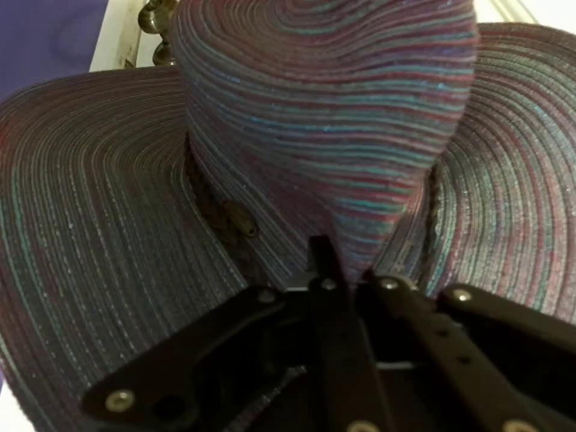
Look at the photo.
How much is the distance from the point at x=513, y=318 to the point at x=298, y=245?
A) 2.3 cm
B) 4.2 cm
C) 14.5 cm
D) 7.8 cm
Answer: D)
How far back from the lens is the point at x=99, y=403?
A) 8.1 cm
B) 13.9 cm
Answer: A)
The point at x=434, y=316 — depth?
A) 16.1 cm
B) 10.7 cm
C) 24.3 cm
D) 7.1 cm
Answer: B)
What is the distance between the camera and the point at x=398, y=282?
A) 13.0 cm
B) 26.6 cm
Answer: A)
